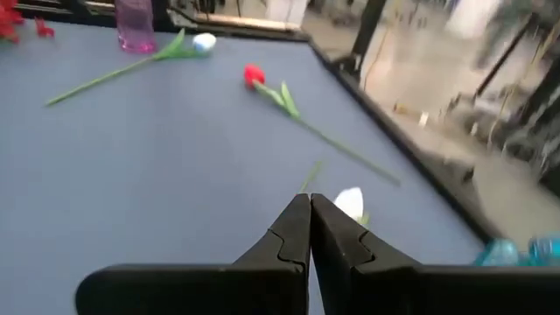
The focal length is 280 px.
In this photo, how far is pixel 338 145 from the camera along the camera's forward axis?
439mm

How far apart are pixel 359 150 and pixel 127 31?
18.12 inches

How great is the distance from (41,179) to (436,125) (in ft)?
8.812

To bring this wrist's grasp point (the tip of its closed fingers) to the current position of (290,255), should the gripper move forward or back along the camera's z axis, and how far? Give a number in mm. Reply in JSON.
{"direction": "back", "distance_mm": 48}

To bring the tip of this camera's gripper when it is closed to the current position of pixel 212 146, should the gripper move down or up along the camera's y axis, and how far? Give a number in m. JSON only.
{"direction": "up", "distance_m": 0.035}

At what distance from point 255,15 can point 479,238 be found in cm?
389.3

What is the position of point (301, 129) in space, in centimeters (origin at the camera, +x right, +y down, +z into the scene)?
(2.8, -4.7, 45.0)

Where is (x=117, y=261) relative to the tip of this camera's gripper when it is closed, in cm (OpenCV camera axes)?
(-15.3, 6.9, 12.9)

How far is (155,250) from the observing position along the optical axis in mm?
252

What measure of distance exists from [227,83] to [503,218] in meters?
1.932

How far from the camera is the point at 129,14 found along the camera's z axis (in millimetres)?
485

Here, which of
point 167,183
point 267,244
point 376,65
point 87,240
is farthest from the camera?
point 376,65

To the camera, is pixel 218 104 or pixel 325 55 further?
pixel 325 55

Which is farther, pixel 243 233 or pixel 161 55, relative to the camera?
pixel 161 55

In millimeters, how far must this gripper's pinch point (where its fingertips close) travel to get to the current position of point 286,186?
239

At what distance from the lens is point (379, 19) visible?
2525 millimetres

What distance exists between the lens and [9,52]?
17.00 inches

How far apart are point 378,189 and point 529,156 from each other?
105.34 inches

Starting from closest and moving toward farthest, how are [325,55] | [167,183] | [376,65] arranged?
[167,183]
[325,55]
[376,65]

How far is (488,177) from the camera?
200.2 cm

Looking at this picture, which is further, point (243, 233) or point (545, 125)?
point (545, 125)

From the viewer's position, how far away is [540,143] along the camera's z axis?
225.5 centimetres

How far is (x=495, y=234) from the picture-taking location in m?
0.349

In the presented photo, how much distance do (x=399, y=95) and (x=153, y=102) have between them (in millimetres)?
2742

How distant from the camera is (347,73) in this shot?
65.9 cm

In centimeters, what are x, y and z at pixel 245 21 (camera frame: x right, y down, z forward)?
(-10.5, -37.4, 76.0)

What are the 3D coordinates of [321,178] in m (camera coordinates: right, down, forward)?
(0.050, 0.026, 0.373)
